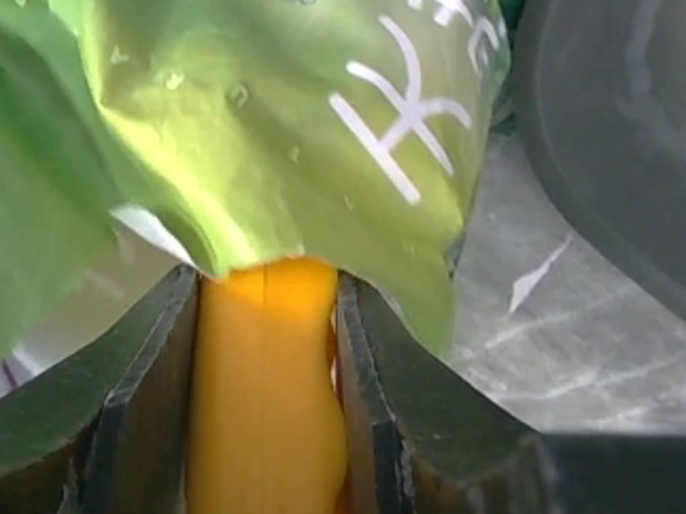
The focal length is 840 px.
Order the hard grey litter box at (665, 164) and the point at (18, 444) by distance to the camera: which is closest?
the point at (18, 444)

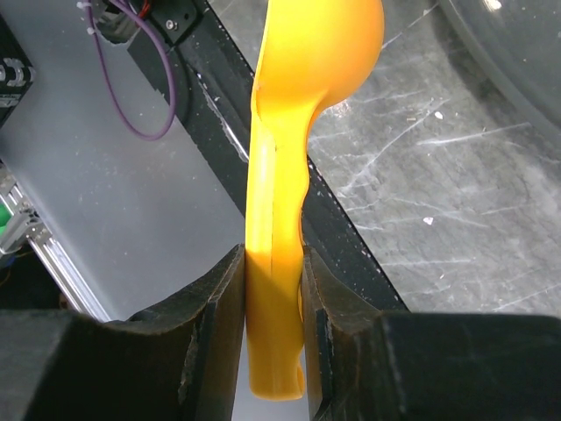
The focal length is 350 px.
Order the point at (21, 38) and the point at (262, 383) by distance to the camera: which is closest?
the point at (262, 383)

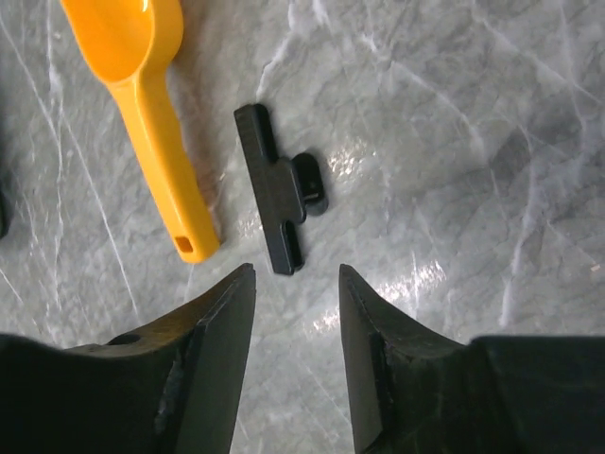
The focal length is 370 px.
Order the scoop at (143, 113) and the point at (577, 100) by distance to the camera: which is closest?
the point at (577, 100)

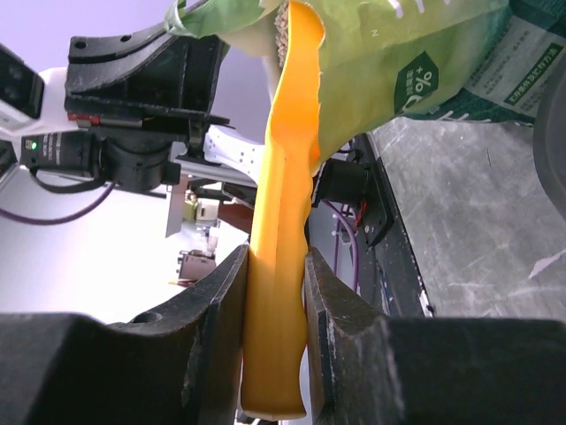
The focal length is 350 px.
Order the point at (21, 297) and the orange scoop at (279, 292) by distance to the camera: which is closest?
the orange scoop at (279, 292)

